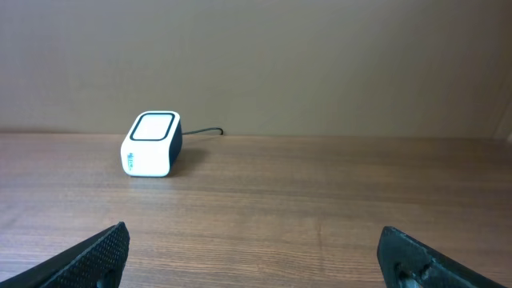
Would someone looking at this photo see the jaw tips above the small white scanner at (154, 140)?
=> no
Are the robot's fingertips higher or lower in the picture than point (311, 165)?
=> lower
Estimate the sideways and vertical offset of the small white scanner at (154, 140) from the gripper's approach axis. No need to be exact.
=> left by 18 cm, then down by 12 cm
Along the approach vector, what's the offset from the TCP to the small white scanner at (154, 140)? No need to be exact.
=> 36 cm
